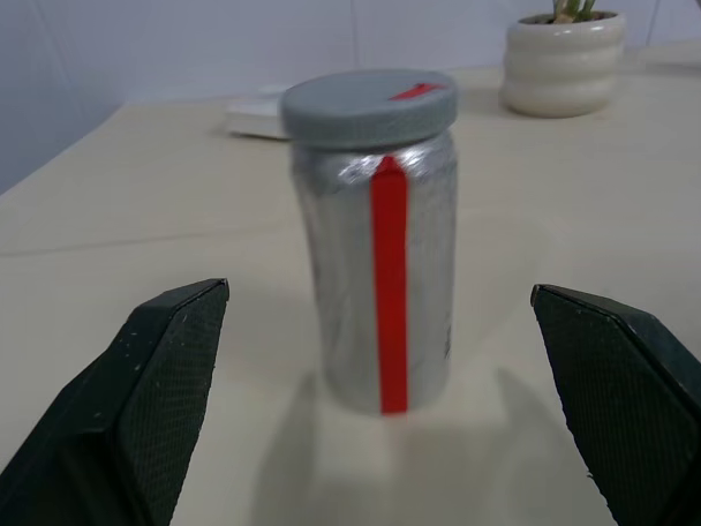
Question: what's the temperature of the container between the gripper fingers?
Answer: Can't tell from a photo.

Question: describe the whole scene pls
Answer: A silver jar with a grey lid and a red vertical stripe stands on a pale tabletop, between two dark gripper fingers. Behind it are a flat white object, partly hidden by the jar, and a white ribbed pot with a plant at the upper right. The background is a plain whitish surface.

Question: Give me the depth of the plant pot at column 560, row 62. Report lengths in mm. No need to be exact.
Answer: 421 mm

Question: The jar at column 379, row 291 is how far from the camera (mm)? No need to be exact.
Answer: 135 mm

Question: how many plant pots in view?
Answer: There is one plant pot in view.

